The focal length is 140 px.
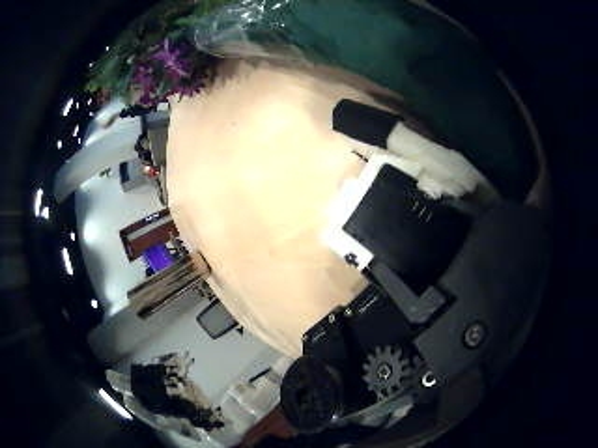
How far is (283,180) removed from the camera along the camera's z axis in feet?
0.319

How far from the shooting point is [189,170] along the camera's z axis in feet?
0.672

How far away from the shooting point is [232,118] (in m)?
0.101

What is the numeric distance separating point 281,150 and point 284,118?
0.021 meters

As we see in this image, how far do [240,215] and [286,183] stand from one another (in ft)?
0.260

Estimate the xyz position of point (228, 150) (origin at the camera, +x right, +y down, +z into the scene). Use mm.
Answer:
(-64, -68, 120)

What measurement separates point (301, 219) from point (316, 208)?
1.6 cm

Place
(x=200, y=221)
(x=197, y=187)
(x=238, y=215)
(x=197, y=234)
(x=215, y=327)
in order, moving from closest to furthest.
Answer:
(x=238, y=215) < (x=197, y=187) < (x=200, y=221) < (x=197, y=234) < (x=215, y=327)

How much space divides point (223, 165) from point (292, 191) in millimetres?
92

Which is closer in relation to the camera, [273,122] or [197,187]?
[273,122]

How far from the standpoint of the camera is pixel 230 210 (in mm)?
158

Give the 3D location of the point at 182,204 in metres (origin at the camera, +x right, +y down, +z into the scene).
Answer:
(-0.318, -0.046, 0.329)

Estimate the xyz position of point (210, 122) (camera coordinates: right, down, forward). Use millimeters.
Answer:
(-95, -110, 122)

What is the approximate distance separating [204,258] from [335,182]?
0.449 meters

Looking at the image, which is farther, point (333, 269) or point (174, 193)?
point (174, 193)

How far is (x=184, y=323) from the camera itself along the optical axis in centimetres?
140.7

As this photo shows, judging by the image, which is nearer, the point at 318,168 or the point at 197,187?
the point at 318,168

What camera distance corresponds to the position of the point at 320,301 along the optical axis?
0.127 meters

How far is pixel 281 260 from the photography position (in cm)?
13.7

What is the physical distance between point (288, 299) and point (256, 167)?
0.507ft

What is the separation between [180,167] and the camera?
0.777ft

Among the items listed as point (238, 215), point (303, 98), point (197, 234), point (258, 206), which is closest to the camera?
point (303, 98)

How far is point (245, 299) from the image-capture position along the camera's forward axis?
0.286m
